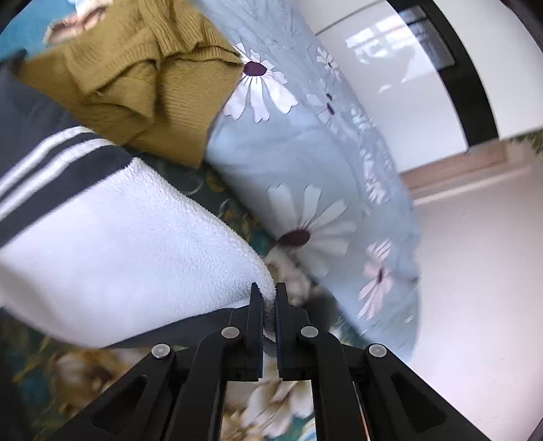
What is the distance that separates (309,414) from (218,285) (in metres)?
0.390

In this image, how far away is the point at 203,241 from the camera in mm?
100

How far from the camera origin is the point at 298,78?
17.86 inches

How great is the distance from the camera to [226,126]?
25.5cm

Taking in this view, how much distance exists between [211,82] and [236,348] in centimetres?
30.5

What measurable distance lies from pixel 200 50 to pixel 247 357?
34.1cm

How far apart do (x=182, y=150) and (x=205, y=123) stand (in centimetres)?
4.4

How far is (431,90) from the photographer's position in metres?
0.772

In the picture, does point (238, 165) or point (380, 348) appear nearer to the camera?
point (380, 348)

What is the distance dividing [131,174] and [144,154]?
16.9 centimetres

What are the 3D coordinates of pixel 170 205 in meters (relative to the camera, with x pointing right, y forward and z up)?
(-0.044, 0.091, 0.007)

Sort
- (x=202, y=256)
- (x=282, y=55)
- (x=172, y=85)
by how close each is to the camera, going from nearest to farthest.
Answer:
(x=202, y=256), (x=172, y=85), (x=282, y=55)

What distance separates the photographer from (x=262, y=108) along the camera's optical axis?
302 mm

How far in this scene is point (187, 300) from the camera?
0.373 ft

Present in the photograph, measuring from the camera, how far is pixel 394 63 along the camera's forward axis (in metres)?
0.798

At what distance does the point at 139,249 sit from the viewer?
9.4 centimetres

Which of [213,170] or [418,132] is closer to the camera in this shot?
[213,170]

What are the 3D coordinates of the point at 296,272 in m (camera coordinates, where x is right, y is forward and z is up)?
(0.039, 0.332, -0.079)

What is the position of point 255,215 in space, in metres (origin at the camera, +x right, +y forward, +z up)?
(-0.021, 0.297, 0.006)

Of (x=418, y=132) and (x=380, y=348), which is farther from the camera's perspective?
(x=418, y=132)

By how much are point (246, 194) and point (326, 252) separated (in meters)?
0.156

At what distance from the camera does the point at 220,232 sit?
101mm

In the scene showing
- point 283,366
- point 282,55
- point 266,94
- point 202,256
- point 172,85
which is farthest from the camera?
point 282,55
